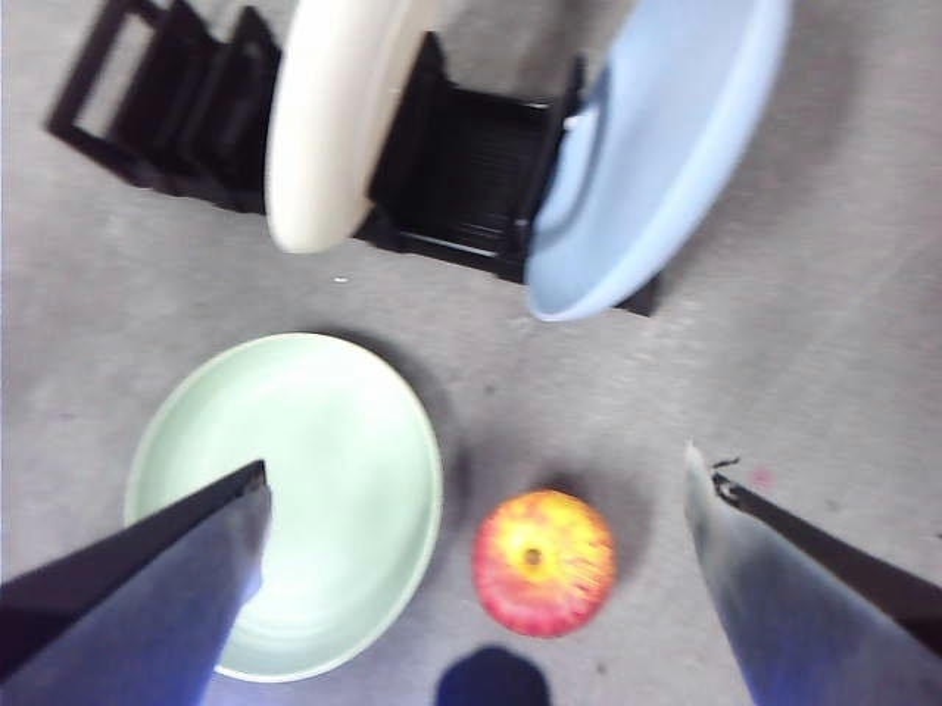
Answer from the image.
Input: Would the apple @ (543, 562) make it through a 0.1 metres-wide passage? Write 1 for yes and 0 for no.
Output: 1
